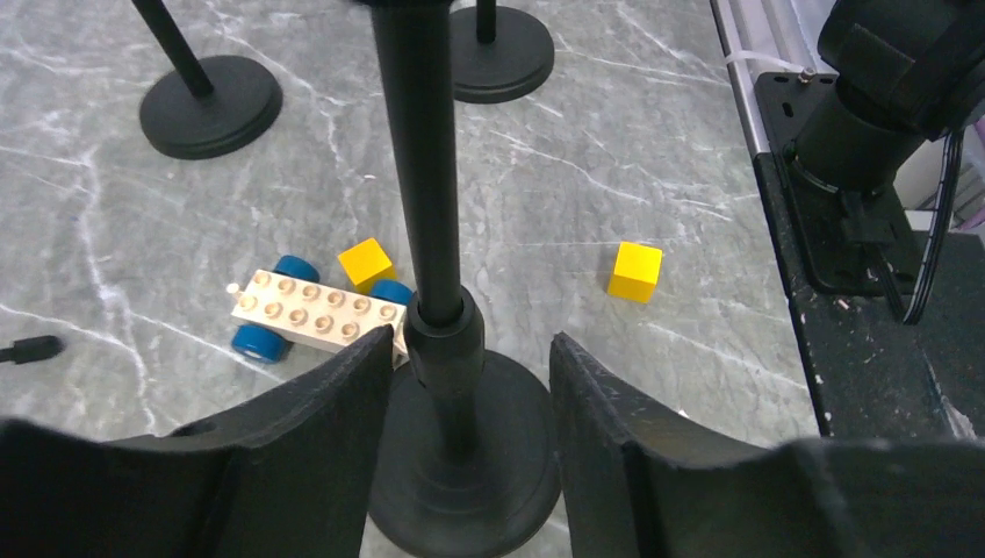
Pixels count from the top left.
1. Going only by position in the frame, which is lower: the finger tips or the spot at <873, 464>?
the spot at <873, 464>
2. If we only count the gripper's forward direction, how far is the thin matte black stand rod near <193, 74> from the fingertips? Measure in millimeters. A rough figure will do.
279 millimetres
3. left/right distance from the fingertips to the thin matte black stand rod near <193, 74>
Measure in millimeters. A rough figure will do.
224 millimetres left
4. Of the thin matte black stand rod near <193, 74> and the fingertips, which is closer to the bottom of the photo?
the fingertips
